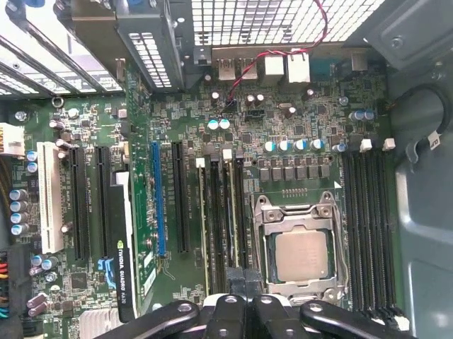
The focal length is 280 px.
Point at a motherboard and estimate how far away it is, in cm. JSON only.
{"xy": [150, 194], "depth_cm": 20.0}
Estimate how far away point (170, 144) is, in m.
0.233
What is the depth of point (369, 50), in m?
0.220
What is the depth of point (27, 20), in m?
0.129
